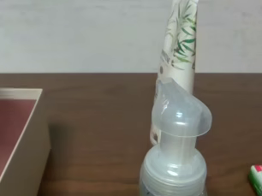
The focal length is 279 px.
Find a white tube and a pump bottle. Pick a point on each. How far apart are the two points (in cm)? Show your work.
White tube: pixel (179, 43), depth ~ 27.1 cm
Pump bottle: pixel (175, 188), depth ~ 16.2 cm
Offset in the image plane ~ 11.4 cm
Depth offset = 27.1 - 16.2 = 10.9 cm
Distance = sqrt(offset in the image plane**2 + depth offset**2) = sqrt(11.4**2 + 10.9**2) = 15.8 cm
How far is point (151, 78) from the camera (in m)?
0.595
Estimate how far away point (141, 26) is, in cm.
56.6
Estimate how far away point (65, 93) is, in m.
0.534
